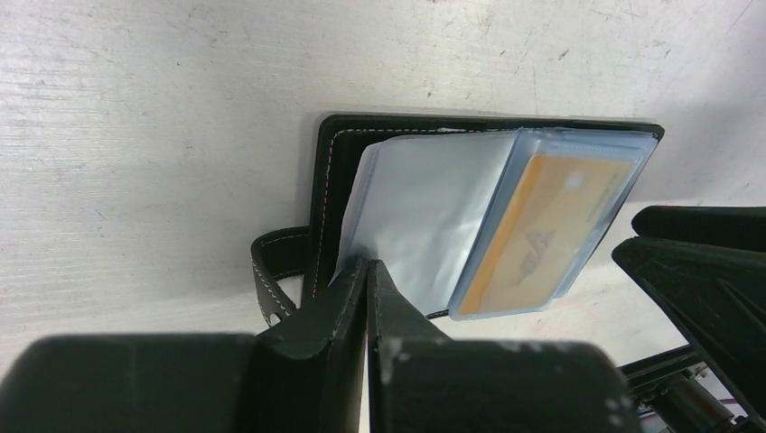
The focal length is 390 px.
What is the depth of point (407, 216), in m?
0.14
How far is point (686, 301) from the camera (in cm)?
15.6
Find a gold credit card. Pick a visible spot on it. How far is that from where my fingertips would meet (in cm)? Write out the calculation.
Where the fingertips would meet: at (367, 265), depth ≈ 14.9 cm
Gold credit card: at (567, 188), depth ≈ 15.8 cm
Forward = object depth − fingertip depth = 15.8 − 14.9 = 0.9 cm
Right of the fingertips ≈ 8.1 cm
Down from the fingertips ≈ -3.0 cm
Total distance = √(forward² + right² + down²) = √(0.9² + 8.1² + (-3.0)²) = 8.7 cm
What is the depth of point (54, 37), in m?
0.08
